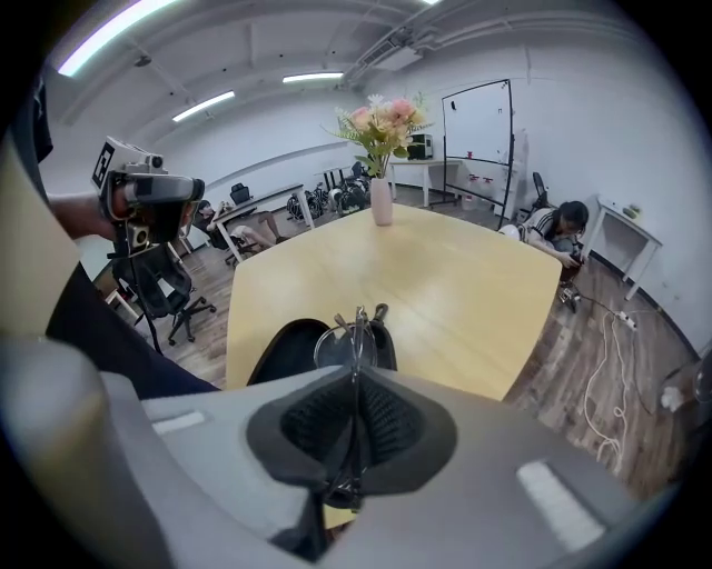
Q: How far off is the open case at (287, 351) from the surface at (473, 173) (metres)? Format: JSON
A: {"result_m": 3.625}
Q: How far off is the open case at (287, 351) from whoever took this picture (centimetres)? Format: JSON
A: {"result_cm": 17.7}
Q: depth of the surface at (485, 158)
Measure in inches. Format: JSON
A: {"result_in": 55.9}
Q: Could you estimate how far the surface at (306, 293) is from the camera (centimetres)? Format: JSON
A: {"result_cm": 29.7}
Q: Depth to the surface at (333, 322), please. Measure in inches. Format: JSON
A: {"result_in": 9.3}
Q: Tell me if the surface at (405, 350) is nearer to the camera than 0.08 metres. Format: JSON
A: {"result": false}
